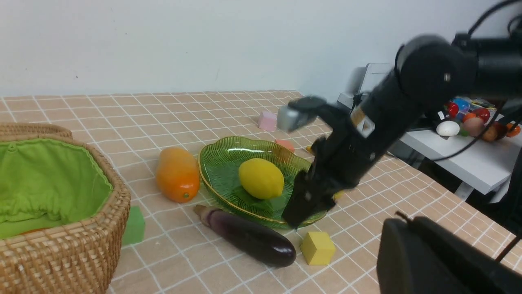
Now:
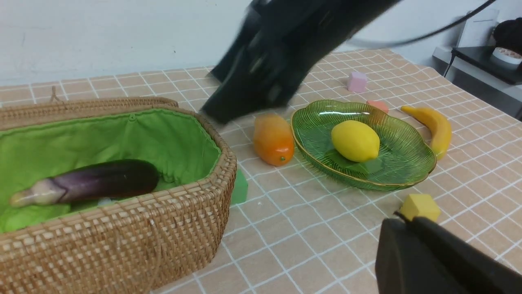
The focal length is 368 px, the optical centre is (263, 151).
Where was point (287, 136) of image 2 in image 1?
[192, 172]
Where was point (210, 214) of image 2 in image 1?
[94, 257]
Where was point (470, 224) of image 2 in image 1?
[362, 261]
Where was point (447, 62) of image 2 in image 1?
[350, 107]
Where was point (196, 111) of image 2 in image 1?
[95, 141]
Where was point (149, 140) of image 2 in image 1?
[31, 173]
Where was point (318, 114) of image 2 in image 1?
[227, 150]
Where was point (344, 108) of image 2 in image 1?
[253, 146]
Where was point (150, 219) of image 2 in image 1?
[18, 264]
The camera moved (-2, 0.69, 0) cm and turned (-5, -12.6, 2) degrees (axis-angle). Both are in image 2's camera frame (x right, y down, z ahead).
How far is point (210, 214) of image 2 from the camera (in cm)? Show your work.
Same point in image 1: (94, 257)
Lens distortion: small
With the camera's turn undone = (94, 257) rotated by (5, 12.6, -2) degrees = (190, 221)
Shift in x = 190 - 210 = -20 px
Pixels from centre = 190 - 263 = -73 px
Depth = (focal length * move right - pixels from centre * move ahead) / shift = (368 * (-2) - (-73) * 0) / (-20) = (-736 - 0) / (-20) = -736 / (-20) = 36.8 cm
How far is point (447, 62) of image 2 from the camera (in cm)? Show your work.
Same point in image 1: (350, 107)
Lens distortion: small
With the camera's turn undone = (350, 107) rotated by (5, 12.6, -2) degrees = (442, 64)
Shift in x = 442 - 447 = -5 px, too small to triangulate
Estimated depth ~ 137.8 cm
